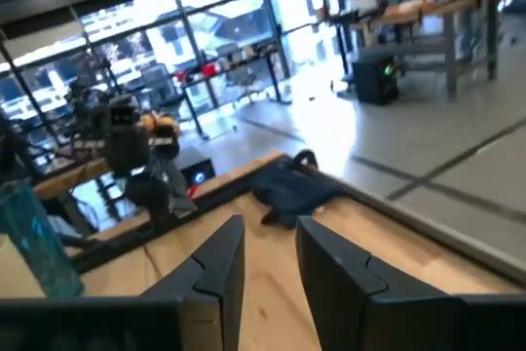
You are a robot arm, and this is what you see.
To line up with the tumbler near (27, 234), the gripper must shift left.
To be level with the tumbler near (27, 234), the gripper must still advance 21 cm.
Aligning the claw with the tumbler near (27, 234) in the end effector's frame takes 26 cm left and 13 cm down.
